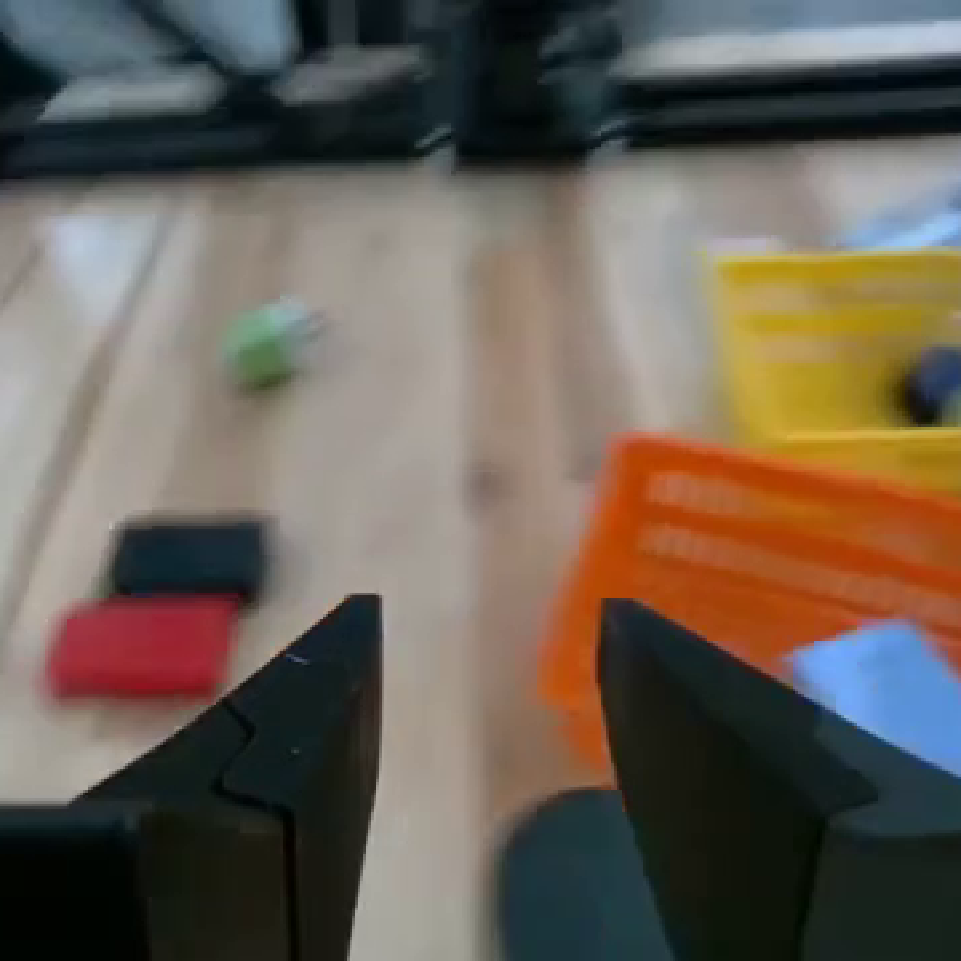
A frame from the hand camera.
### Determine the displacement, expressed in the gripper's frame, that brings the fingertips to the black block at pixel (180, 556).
left 100 mm, down 88 mm, forward 210 mm

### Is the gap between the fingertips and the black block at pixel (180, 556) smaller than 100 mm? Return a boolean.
false

